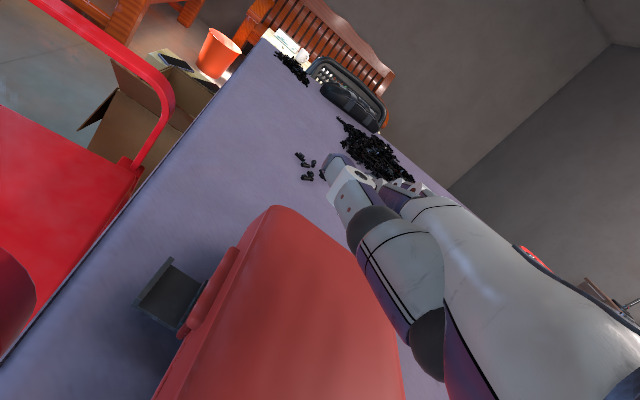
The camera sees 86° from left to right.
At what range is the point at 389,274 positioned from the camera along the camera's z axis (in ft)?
0.34

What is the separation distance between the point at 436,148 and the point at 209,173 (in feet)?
15.78

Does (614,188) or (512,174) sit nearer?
(614,188)

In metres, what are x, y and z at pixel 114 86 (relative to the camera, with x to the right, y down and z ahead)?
(-1.051, -0.581, 1.770)

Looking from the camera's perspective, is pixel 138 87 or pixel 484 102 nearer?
pixel 138 87

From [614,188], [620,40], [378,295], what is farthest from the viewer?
[620,40]

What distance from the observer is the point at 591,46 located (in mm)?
4205

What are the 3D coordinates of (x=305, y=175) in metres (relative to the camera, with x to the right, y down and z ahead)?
(-0.023, -0.039, 0.552)

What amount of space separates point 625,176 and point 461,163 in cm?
193.5

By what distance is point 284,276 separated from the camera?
215 millimetres

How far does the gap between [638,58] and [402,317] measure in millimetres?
5308

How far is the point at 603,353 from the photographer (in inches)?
2.47

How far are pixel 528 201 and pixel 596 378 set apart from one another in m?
4.50

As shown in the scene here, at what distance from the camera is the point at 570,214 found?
3449mm

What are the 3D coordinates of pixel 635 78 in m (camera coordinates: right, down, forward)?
(3.364, -1.296, 3.690)

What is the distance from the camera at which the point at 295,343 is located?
0.593ft

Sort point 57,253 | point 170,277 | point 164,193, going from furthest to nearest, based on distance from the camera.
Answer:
point 57,253, point 164,193, point 170,277

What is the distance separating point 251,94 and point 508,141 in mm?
4858

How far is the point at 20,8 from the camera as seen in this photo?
1.70 m

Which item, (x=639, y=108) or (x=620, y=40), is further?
(x=620, y=40)

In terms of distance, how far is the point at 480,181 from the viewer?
4.70 m

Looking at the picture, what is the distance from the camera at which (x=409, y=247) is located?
10.6 centimetres

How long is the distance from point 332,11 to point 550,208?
3.17 m
